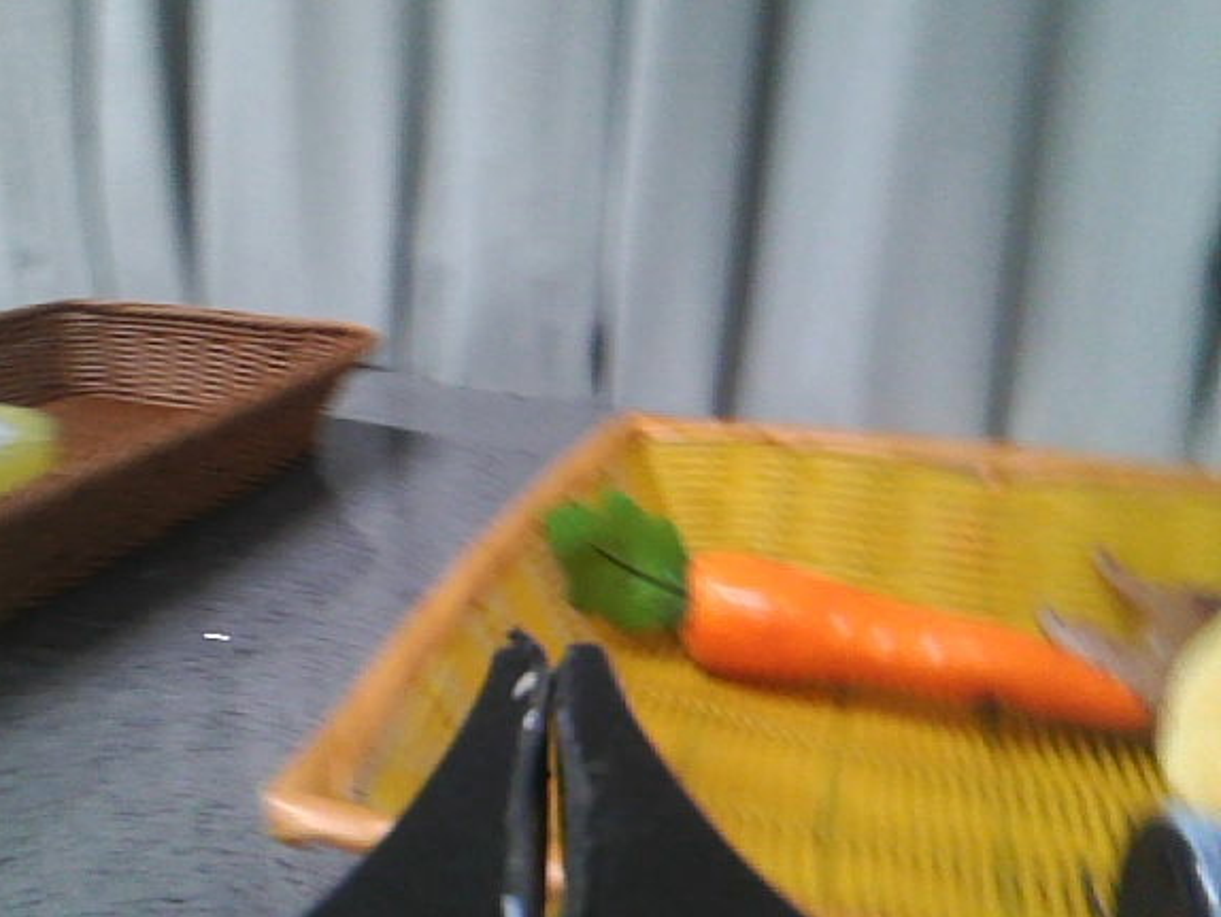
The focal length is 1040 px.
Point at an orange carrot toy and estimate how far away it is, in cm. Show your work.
Position in the image: (756, 618)
Opposite edges: (552, 544), (1087, 727)
Size in the image = √((1087 - 552)² + (727 - 544)²) = 565 px
Real size ≈ 17.7 cm
Depth = focal length · real size / size in the image = 1040 · 17.7 / 565 = 32.6 cm
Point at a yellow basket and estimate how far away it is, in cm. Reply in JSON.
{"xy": [945, 835], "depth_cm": 28.8}
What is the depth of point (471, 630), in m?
0.297
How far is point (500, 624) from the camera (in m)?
0.312
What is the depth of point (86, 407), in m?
0.628
